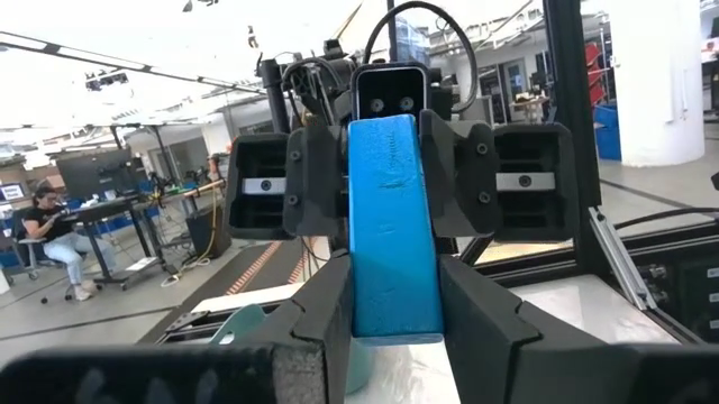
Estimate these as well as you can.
Operator: Find the true width of the blue block at (398,306). (in m) Digits only.
Robot: 0.027
